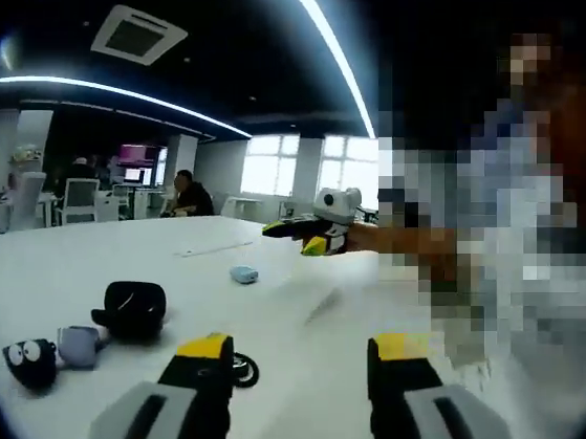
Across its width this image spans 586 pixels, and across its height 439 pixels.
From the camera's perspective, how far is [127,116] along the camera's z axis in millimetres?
3585

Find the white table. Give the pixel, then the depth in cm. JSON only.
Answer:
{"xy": [116, 262], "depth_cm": 36.8}

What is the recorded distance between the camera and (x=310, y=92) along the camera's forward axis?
3149 millimetres

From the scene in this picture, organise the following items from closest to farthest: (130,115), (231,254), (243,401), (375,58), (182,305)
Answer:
1. (243,401)
2. (182,305)
3. (231,254)
4. (375,58)
5. (130,115)

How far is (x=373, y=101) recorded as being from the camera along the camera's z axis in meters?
3.076

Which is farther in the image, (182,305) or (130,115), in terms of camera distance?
(130,115)

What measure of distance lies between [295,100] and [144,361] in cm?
399.8

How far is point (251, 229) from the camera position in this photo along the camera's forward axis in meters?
0.972

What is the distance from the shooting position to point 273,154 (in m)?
5.176

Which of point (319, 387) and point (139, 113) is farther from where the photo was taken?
point (139, 113)

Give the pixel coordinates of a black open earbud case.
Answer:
(132,309)

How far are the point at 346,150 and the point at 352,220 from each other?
4511 mm

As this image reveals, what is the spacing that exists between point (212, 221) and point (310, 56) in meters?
2.432

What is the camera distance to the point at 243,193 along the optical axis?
17.753 feet

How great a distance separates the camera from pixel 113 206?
7.311ft

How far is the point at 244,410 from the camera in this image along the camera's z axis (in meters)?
0.128

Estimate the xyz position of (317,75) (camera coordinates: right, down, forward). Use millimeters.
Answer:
(324, -2054, 2663)

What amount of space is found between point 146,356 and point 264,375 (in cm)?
12.7

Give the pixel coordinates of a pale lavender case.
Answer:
(79, 346)

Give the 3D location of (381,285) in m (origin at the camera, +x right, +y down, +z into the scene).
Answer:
(0.202, 0.150, 0.463)
